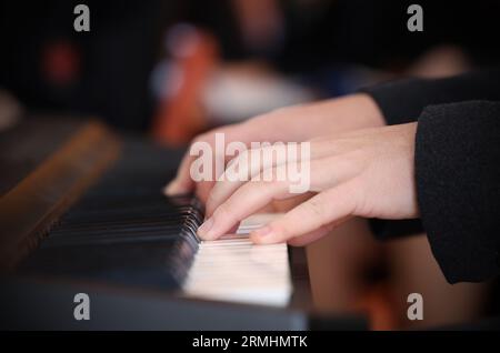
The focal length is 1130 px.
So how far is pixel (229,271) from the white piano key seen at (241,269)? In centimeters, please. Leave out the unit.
0.6
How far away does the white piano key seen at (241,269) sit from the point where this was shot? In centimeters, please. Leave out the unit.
56.7
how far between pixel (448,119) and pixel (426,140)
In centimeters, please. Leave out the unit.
1.8
